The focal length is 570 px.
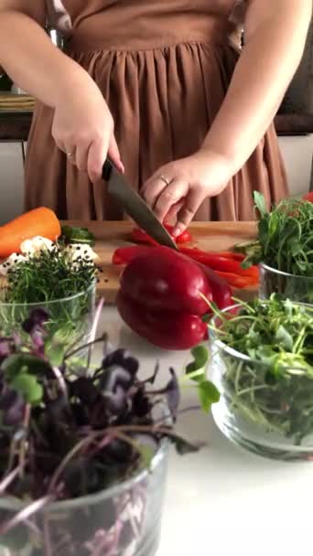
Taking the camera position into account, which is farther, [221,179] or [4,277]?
[221,179]

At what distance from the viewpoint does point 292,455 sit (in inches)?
17.0

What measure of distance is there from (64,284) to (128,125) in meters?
0.51

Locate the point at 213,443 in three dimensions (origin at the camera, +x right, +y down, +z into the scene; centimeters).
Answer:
(5, 13, 46)

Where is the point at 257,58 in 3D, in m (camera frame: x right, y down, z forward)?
(0.16, -0.34, 0.90)

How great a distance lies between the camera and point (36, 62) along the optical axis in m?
0.92

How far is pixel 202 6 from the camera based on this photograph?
3.21 ft

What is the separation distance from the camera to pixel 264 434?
429 mm

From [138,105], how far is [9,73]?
0.78 ft

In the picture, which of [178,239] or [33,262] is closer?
[33,262]

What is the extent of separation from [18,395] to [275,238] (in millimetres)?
390

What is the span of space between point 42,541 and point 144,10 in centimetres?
89

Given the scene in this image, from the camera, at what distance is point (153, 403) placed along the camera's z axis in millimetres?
328

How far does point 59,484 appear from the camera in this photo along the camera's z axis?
28cm

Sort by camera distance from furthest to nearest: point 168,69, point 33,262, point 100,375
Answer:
point 168,69, point 33,262, point 100,375

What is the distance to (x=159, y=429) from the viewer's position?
0.30 meters

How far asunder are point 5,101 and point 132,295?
132 cm

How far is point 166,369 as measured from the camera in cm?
56

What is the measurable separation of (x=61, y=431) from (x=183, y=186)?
21.9 inches

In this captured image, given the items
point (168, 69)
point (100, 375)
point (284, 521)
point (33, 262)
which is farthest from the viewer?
point (168, 69)

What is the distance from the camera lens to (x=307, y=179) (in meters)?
1.80

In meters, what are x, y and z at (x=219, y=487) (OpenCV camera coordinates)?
(0.05, 0.15, 0.42)

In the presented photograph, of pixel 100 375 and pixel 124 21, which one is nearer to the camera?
pixel 100 375
